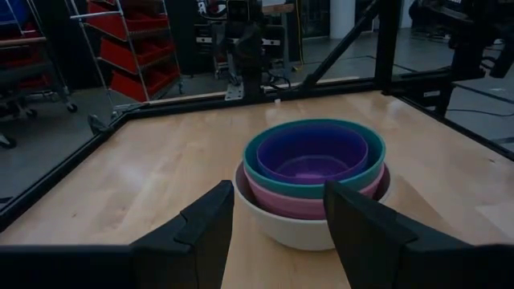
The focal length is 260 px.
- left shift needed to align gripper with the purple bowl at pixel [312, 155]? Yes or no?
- No
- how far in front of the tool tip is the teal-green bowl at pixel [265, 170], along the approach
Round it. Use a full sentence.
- Along where the gripper points, the separation between its tips and the teal-green bowl at pixel [265, 170] is 15 cm.
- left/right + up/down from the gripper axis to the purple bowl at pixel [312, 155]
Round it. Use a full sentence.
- To center the purple bowl at pixel [312, 155] on the tool axis, the gripper moves 6 cm right and 7 cm down.
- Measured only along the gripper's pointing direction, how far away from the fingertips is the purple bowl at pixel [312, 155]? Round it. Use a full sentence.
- Counting only the direction the gripper points, the purple bowl at pixel [312, 155] is ahead of the jaw tips by 22 cm.
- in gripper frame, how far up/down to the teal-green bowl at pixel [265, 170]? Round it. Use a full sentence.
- In the end effector's frame, the vertical correction needed to align with the teal-green bowl at pixel [265, 170] is 6 cm down.
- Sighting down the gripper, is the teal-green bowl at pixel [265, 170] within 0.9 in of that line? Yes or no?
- No
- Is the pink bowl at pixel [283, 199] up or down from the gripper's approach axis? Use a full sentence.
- To aim directly at the pink bowl at pixel [283, 199], the end effector must shift, in its own frame, down.
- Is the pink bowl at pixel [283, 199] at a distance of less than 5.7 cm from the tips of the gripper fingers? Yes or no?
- No
